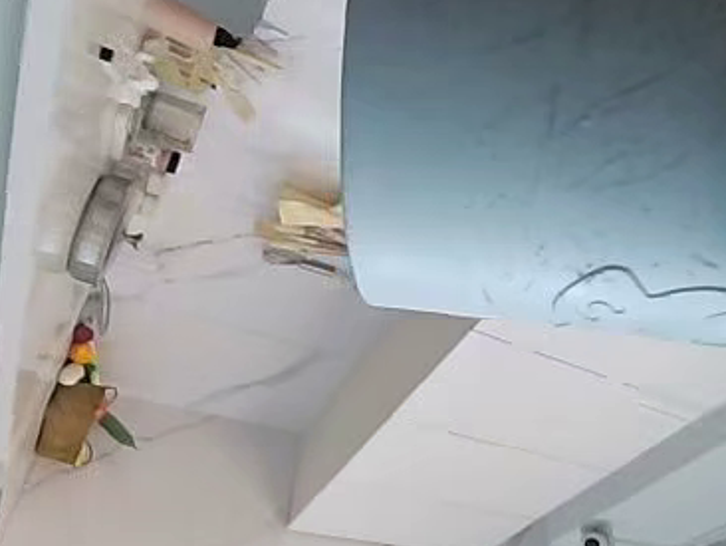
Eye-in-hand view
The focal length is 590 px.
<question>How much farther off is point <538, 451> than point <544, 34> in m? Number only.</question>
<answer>1.22</answer>
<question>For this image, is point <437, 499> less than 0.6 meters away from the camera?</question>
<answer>No.</answer>
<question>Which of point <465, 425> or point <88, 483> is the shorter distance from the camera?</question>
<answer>point <465, 425></answer>
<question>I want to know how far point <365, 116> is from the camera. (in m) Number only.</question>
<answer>0.06</answer>
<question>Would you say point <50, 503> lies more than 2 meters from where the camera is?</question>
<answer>No.</answer>
